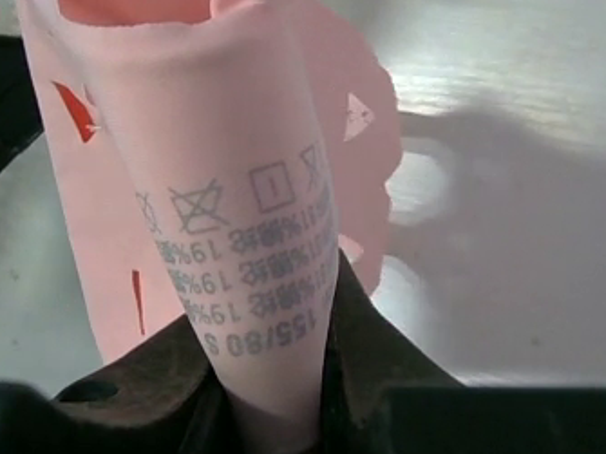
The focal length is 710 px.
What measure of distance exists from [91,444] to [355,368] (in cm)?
4.4

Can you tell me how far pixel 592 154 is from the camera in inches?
10.77

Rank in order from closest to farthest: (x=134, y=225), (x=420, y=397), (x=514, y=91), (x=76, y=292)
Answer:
(x=420, y=397)
(x=134, y=225)
(x=514, y=91)
(x=76, y=292)

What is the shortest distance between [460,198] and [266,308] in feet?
0.743

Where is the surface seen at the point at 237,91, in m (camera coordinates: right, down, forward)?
(-0.007, -0.015, 0.077)

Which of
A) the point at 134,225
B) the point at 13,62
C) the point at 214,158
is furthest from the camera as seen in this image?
the point at 13,62

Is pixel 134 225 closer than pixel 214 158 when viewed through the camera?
No

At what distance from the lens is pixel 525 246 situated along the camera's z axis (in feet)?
0.936

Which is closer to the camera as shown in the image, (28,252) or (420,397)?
(420,397)

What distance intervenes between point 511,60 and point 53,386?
30.7 centimetres

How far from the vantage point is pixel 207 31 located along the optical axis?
0.075 meters

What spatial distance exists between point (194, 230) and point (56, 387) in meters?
0.367

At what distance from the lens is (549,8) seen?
28.4cm

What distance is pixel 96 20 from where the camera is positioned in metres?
0.083

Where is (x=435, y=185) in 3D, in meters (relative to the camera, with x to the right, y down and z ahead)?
(0.057, -0.018, 0.306)

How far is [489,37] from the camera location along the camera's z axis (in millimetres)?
296

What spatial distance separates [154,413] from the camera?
6.6 cm

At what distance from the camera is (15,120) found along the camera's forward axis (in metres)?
0.307

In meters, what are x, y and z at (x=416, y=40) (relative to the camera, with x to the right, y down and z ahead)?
(0.051, -0.084, 0.313)

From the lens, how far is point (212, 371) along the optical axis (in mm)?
86

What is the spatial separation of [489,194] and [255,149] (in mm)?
230

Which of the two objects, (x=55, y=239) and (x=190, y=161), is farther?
(x=55, y=239)

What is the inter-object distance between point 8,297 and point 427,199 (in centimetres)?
27.4
